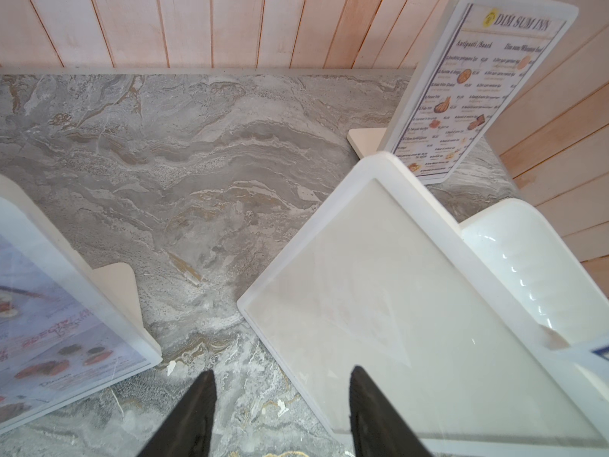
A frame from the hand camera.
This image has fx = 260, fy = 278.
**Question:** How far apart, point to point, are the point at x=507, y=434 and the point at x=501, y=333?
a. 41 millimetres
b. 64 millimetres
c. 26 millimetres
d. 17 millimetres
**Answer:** b.

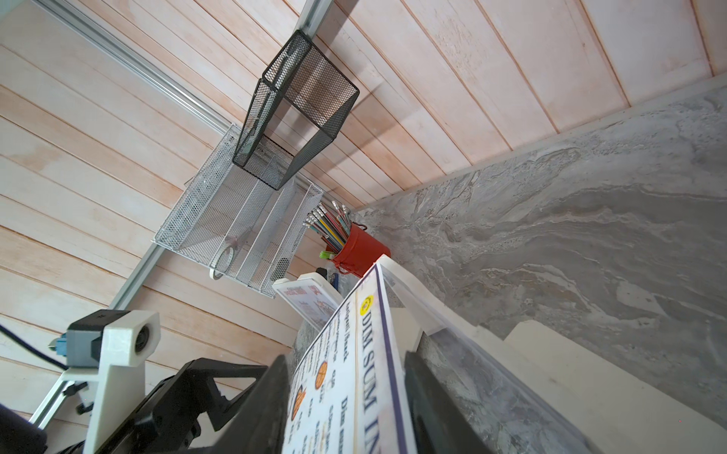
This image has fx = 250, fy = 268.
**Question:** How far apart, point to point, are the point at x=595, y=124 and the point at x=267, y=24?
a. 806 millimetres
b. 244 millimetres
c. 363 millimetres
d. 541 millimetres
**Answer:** d.

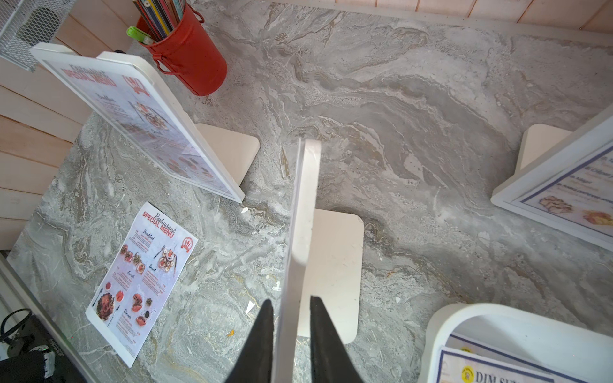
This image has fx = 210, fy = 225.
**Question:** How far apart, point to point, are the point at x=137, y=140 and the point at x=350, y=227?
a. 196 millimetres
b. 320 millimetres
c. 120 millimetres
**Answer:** b.

